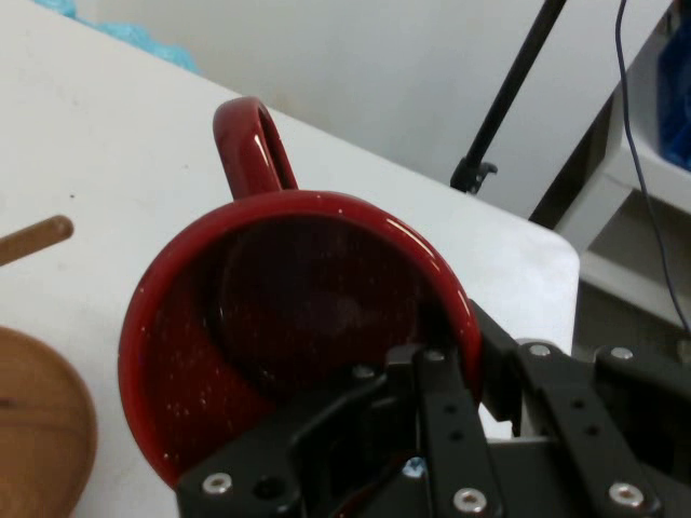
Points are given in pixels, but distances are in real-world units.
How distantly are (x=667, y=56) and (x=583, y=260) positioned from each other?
35.5cm

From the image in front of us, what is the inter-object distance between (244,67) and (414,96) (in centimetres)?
27.2

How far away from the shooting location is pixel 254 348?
8.79 inches

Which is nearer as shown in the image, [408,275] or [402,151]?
[408,275]

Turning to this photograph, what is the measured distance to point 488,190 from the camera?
106.5cm

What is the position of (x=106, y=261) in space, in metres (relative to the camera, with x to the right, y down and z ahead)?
(-0.158, 0.002, 0.433)

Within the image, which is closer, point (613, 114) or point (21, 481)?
point (21, 481)

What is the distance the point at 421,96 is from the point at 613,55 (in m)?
0.277

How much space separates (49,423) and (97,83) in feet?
1.060

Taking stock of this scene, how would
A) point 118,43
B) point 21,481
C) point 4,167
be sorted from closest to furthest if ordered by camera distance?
point 21,481
point 4,167
point 118,43

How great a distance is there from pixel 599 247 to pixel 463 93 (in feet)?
1.281

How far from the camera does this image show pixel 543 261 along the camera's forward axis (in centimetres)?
56.3

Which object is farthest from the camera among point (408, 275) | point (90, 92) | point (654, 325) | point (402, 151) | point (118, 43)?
point (654, 325)

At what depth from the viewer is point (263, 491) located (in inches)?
4.25

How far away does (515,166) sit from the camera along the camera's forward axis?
1.029 m

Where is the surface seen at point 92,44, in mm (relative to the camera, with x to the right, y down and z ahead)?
(-226, -190, 587)

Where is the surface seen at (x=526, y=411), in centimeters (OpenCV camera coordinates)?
(3.8, 3.3, 13.9)

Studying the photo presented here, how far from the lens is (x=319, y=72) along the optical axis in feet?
3.350

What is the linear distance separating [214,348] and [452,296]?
8.9 centimetres

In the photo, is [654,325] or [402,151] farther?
[654,325]

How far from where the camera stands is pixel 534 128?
980mm

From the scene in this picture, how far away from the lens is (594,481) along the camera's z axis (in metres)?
0.096

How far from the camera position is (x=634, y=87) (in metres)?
1.032
